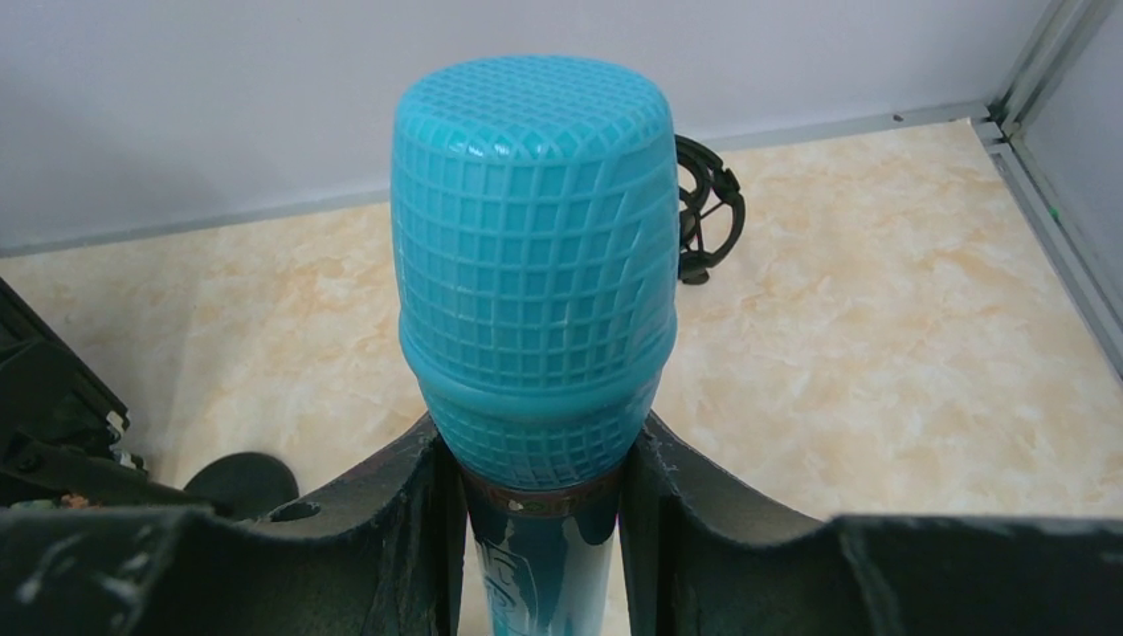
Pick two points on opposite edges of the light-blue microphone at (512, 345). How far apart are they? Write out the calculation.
True size ≈ 4.4 cm
Edge pixels: (401, 345), (672, 345)
Apparent size = 672 − 401 = 271 px
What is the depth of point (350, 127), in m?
0.579
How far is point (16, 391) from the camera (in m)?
0.293
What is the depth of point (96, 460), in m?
0.346
